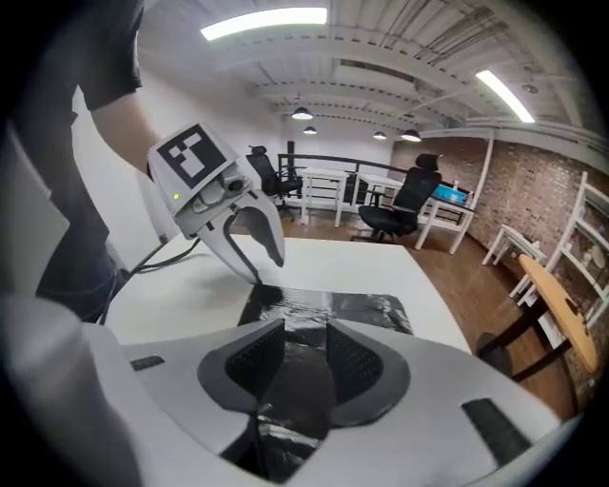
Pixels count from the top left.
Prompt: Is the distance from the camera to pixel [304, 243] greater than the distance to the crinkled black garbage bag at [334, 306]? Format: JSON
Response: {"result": true}

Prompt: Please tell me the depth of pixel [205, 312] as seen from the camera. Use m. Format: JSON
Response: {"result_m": 0.171}

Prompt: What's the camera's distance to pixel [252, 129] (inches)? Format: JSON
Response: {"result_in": 134.3}

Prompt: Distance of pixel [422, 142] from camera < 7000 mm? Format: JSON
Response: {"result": true}

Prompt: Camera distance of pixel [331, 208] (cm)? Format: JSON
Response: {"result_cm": 267.7}

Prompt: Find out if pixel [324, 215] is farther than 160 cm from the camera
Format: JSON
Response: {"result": true}

